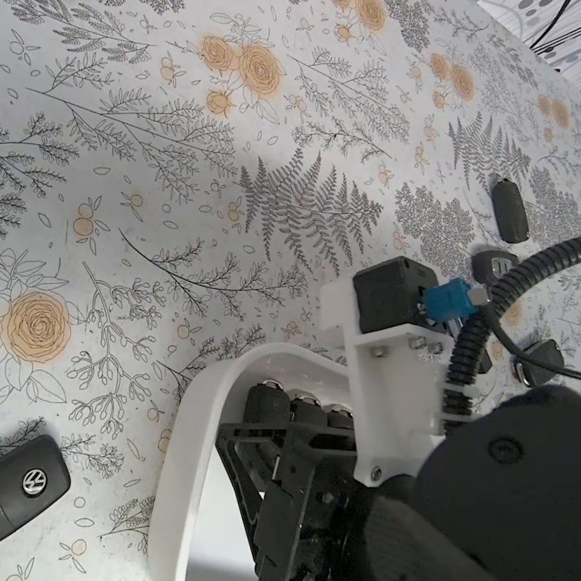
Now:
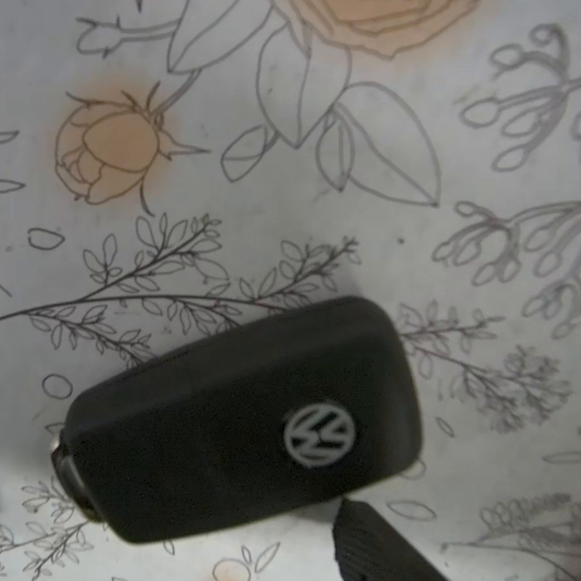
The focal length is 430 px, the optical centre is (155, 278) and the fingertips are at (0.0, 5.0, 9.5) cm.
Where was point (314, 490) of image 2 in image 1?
[37, 506]
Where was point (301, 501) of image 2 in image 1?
[33, 512]
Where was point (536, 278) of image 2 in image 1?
[101, 420]
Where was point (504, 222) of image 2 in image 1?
[87, 404]
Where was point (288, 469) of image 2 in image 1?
[26, 498]
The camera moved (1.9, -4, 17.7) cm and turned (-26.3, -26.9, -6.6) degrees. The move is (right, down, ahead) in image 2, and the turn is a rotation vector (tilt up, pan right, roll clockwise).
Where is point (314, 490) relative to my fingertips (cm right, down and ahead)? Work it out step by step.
In image 1: (37, 506)
Lens distortion: small, but non-square pixels can throw off triangulation
Depth ≈ 7.8 cm
Right of the camera ≈ 2.9 cm
Down from the camera ≈ 3.6 cm
Offset = (right, down, depth) - fingertips = (2.9, 3.6, 7.8) - (0.0, 5.0, 9.5) = (2.9, -1.4, -1.7) cm
Between the fingers? no
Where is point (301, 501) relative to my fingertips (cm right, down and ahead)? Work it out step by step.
In image 1: (33, 512)
Lens distortion: small, but non-square pixels can throw off triangulation
Depth ≈ 8.0 cm
Right of the camera ≈ 2.7 cm
Down from the camera ≈ 3.9 cm
Offset = (right, down, depth) - fingertips = (2.7, 3.9, 8.0) - (0.0, 5.0, 9.5) = (2.7, -1.1, -1.5) cm
Between the fingers? maybe
